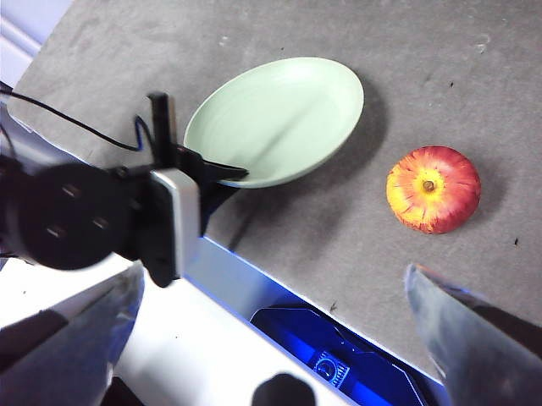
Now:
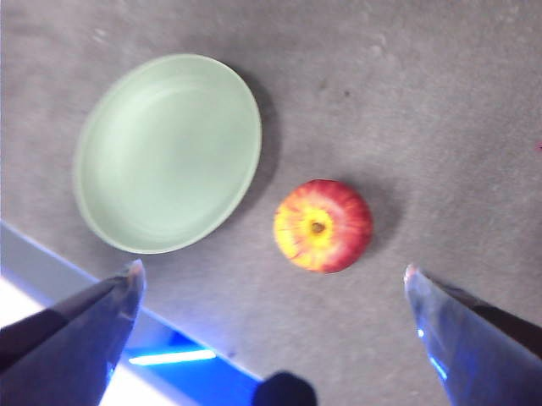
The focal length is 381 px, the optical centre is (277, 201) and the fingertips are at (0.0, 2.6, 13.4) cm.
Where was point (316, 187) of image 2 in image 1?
[428, 151]
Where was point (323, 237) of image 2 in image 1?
[434, 193]
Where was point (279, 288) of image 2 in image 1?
[380, 252]
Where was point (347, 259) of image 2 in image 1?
[458, 214]
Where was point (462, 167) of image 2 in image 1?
out of view
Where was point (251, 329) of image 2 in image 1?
[353, 287]
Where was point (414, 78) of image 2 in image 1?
[519, 71]
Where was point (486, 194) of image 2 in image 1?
out of view
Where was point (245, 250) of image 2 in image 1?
[347, 219]
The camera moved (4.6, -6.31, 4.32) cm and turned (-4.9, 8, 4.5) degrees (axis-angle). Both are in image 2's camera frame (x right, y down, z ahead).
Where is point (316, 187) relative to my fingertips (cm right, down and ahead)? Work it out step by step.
Match in image 1: (428, 151)
Lens distortion: small
Without the rotation = (428, 151) rotated by (4.9, -8, -4.5) degrees = (366, 111)
Disparity in y = 111 − 187 = -76 px
Pixels from centre = 111 − 201 = -90 px
Depth = (focal length × move down − pixels from centre × move ahead) / disparity = (381 × (-6.31) − (-90) × 4.32) / (-76) = (-2404.11 − (-388.8)) / (-76) = -2015.31 / (-76) = 26.5 cm
Right of the camera = (x − centre x) × depth / focal length = (316 − 277) × 26.5 / 381 = 2.7 cm
Down from the camera = (y − centre y) × depth / focal length = (187 − 201) × 26.5 / 381 = -1.0 cm
From the fingertips = (right, down, depth) − fingertips = (2.7, -1.0, 26.5) − (0.0, 2.6, 13.4) = (2.7, -3.6, 13.1) cm
Between the fingers? no
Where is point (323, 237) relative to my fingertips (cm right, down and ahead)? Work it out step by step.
Match in image 1: (434, 193)
Lens distortion: small
Without the rotation = (434, 193) rotated by (4.9, -8, -4.5) degrees = (373, 152)
Disparity in y = 152 − 237 = -85 px
Pixels from centre = 152 − 201 = -49 px
Depth = (focal length × move down − pixels from centre × move ahead) / disparity = (381 × (-6.31) − (-49) × 4.32) / (-85) = (-2404.11 − (-211.68)) / (-85) = -2192.43 / (-85) = 25.8 cm
Right of the camera = (x − centre x) × depth / focal length = (323 − 277) × 25.8 / 381 = 3.1 cm
Down from the camera = (y − centre y) × depth / focal length = (237 − 201) × 25.8 / 381 = 2.4 cm
From the fingertips = (right, down, depth) − fingertips = (3.1, 2.4, 25.8) − (0.0, 2.6, 13.4) = (3.1, -0.2, 12.4) cm
Between the fingers? no
